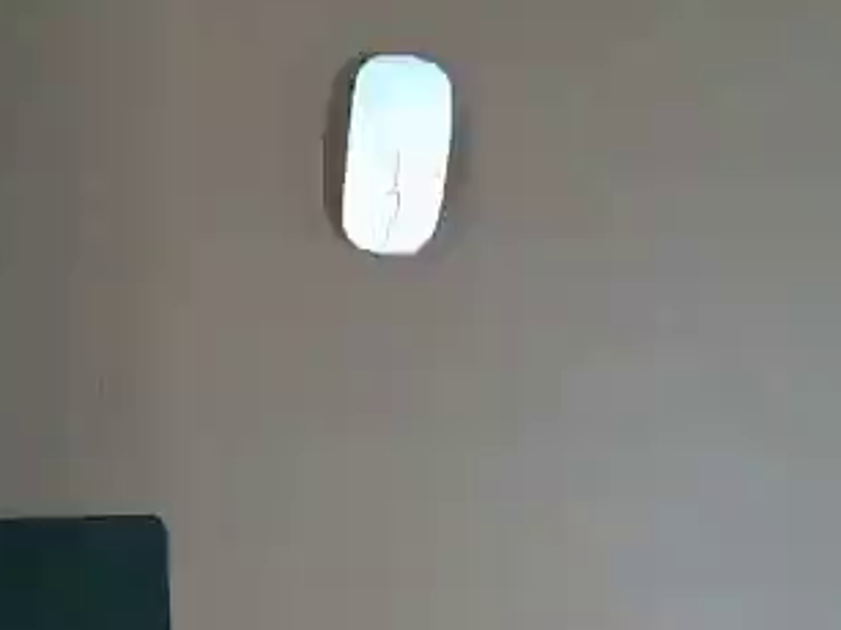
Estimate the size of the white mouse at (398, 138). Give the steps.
Real size ≈ 11.1 cm
Edge pixels: (386, 252), (408, 56)
Apparent size = sqrt((408 - 386)^2 + (252 - 56)^2) = 197 px
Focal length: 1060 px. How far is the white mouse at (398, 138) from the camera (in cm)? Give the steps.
Distance from the camera = focal length * real size / apparent size = 1060 * 11.1 / 197 = 59.7 cm
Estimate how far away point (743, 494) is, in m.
0.643
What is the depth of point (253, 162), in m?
0.615
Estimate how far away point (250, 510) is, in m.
0.634
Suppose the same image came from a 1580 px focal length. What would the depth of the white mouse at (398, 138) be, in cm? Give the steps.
Distance from the camera = focal length * real size / apparent size = 1580 * 11.1 / 197 = 89.0 cm
